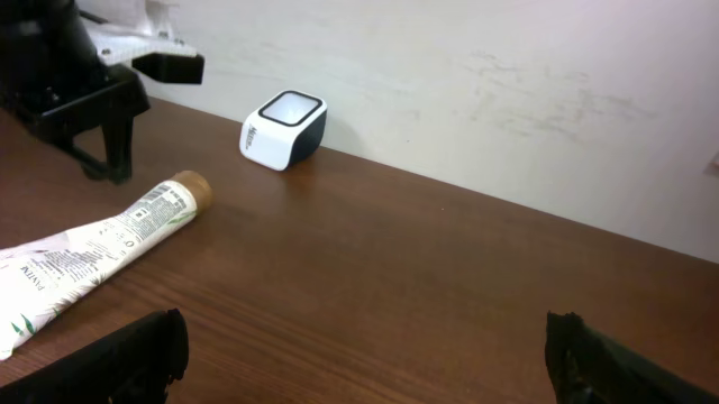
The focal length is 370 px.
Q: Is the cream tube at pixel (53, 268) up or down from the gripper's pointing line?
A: Down.
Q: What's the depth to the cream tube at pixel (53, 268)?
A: Roughly 10.7 inches.
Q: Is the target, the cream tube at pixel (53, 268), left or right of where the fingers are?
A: Left.
